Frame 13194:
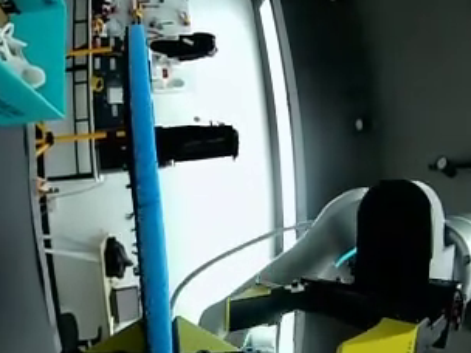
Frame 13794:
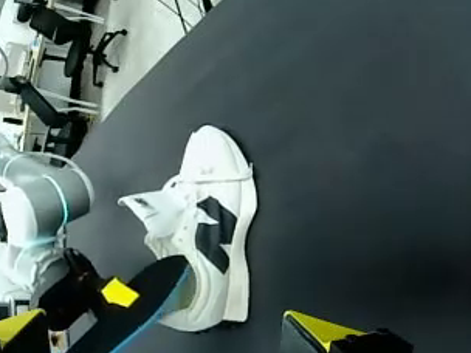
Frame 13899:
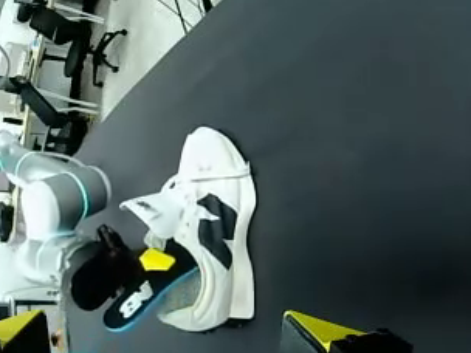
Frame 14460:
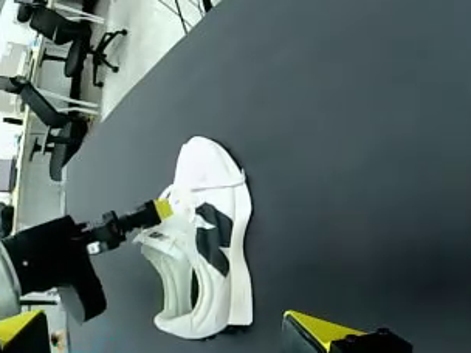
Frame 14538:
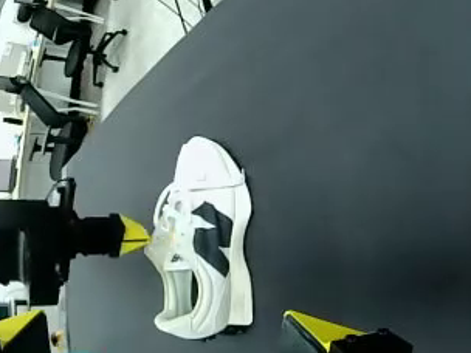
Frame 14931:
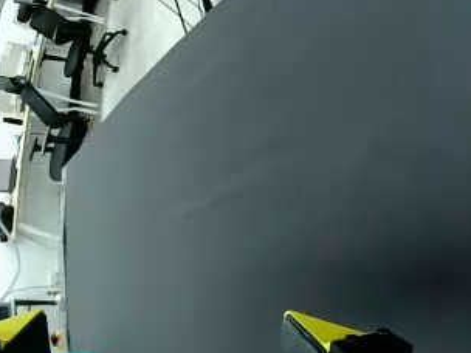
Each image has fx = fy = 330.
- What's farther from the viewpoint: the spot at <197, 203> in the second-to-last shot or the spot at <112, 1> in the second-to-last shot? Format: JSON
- {"value": "spot at <112, 1> in the second-to-last shot"}
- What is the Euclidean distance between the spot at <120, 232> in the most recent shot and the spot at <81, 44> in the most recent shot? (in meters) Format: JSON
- {"value_m": 2.77}
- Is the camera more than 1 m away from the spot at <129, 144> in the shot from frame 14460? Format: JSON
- {"value": false}
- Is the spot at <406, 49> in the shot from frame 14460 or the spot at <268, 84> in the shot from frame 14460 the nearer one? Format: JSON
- {"value": "spot at <406, 49> in the shot from frame 14460"}
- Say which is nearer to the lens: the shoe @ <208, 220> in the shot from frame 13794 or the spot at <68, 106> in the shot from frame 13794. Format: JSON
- {"value": "shoe @ <208, 220> in the shot from frame 13794"}
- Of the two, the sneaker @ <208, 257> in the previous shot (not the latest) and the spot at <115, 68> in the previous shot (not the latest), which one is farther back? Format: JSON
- {"value": "spot at <115, 68> in the previous shot (not the latest)"}
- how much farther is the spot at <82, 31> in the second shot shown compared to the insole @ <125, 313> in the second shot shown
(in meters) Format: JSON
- {"value_m": 2.47}
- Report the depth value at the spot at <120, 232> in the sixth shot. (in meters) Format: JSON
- {"value_m": 0.73}
